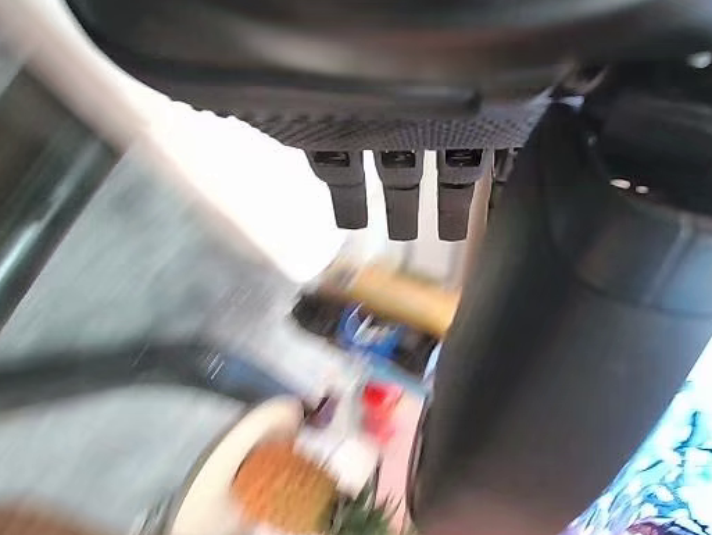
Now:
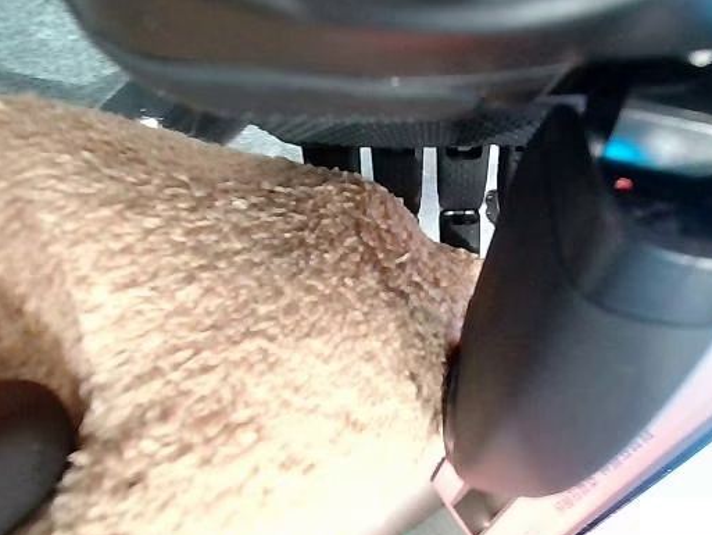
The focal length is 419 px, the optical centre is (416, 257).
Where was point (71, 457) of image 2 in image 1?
out of view
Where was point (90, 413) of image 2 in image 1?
out of view
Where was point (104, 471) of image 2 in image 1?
out of view
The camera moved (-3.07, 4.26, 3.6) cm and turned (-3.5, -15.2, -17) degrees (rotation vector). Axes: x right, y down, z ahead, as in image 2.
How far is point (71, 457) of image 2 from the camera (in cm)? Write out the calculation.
In image 1: out of view, so can't triangulate
Depth: about 7.1 cm
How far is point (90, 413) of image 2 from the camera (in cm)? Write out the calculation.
In image 1: out of view, so can't triangulate
Depth: about 7.6 cm
